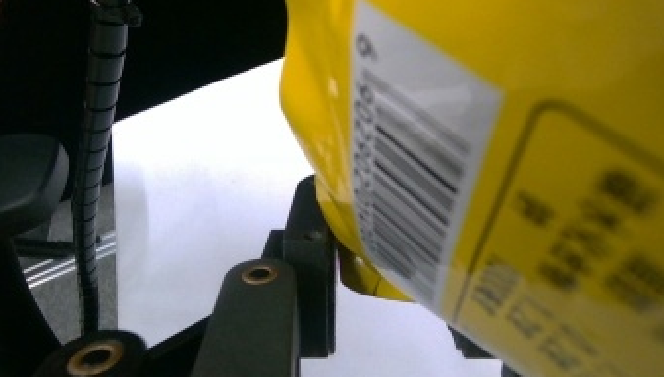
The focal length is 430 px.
Q: For this image, is the camera closer to the spot at pixel (38, 324) or not, when compared with the spot at pixel (97, 354)? Yes or no?
A: No.
Q: does the spot at pixel (181, 187) exceed 10 cm in distance from the camera
Yes or no?
A: Yes.
Q: Give the depth of the spot at pixel (18, 323) relative to the camera. In centimetres, please.
A: 31.2 cm.
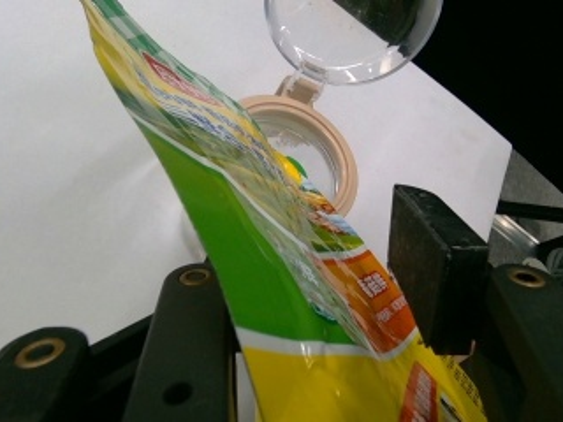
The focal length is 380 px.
Q: For this image, is the camera closer to the spot at pixel (544, 225) or not, when compared with the spot at pixel (287, 95)? Yes or no?
A: No.
Q: does the spot at pixel (21, 257) exceed 10 cm in distance from the camera
Yes or no?
A: Yes.
Q: Give the depth of the spot at pixel (345, 46) relative to the camera. In centimetres, please.
A: 19.4 cm.
